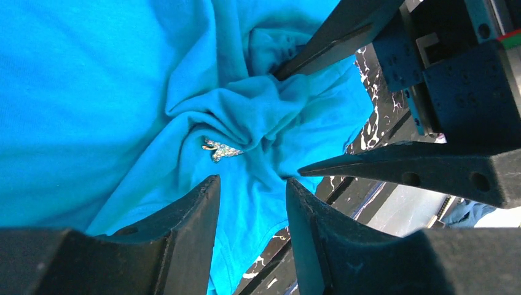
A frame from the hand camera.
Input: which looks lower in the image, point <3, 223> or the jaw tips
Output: point <3, 223>
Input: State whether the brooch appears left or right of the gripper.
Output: left
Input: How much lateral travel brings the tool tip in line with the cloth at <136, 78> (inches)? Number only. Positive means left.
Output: 2.4
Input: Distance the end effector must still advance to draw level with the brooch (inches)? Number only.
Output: 1.5
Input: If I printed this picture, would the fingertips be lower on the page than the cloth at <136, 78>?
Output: yes
